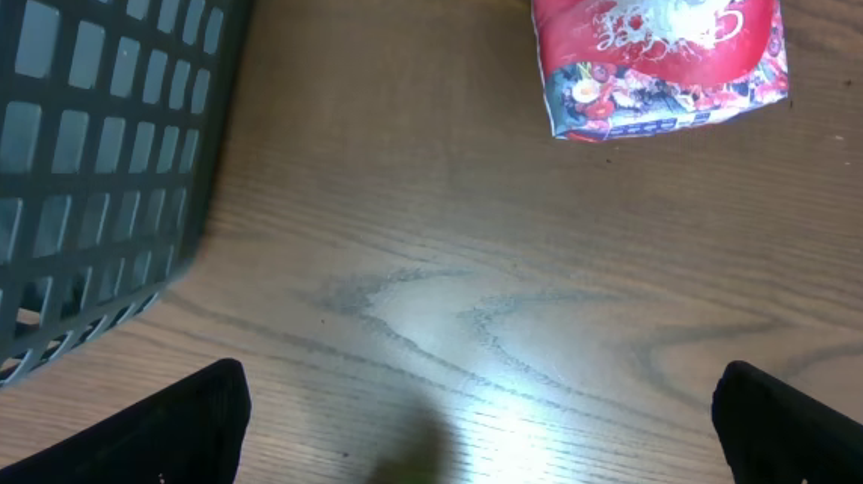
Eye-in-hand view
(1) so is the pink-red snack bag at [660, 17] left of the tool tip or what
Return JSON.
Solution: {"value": false}
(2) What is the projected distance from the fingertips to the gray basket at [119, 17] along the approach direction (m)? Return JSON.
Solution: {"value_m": 0.156}
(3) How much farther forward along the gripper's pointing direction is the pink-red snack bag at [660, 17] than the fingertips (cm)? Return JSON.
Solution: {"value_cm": 21.2}
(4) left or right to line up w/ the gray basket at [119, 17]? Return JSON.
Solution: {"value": "left"}
